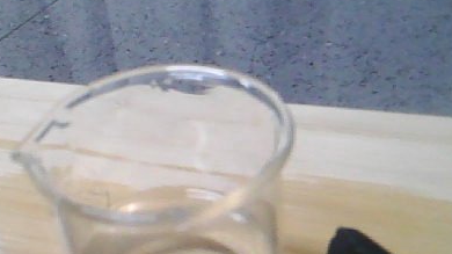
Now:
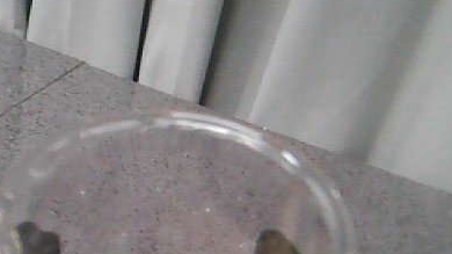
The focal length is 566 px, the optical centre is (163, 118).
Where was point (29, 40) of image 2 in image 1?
out of view
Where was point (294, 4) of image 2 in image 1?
out of view
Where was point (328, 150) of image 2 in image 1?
out of view
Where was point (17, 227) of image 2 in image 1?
moved
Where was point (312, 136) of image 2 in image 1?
out of view
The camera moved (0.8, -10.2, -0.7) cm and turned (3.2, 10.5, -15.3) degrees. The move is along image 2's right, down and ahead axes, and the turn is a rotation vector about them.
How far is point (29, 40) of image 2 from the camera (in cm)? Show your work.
Match in image 1: out of view, so can't triangulate
Depth by eye ≈ 57.0 cm
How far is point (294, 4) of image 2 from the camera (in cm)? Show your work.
Match in image 1: out of view, so can't triangulate
Depth by eye ≈ 45.6 cm
